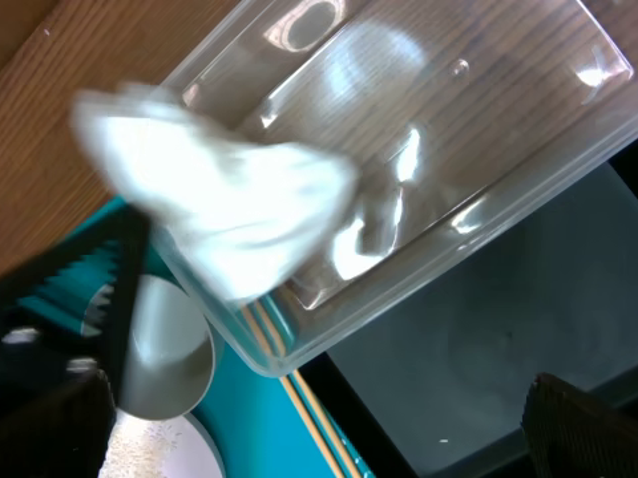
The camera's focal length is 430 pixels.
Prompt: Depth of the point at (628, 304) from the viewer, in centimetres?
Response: 30.0 centimetres.

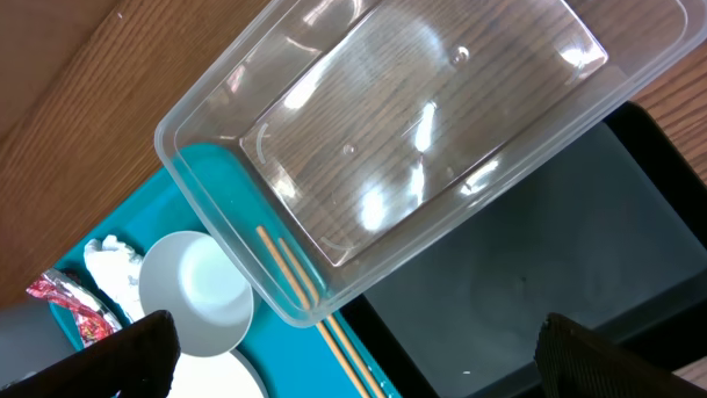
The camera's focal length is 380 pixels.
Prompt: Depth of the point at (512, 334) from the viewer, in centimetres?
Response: 32.4 centimetres.

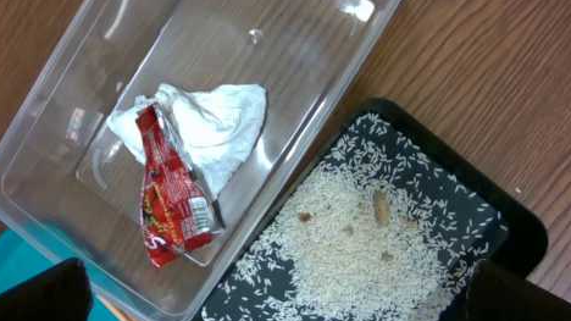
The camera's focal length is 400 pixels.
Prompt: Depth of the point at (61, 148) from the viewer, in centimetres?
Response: 34.2 centimetres.

